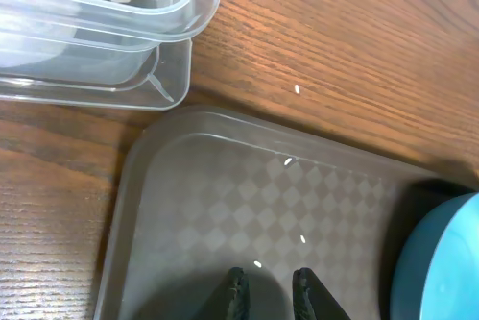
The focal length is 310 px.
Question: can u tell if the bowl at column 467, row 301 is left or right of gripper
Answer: right

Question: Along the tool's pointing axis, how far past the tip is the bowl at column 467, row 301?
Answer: approx. 6.5 in

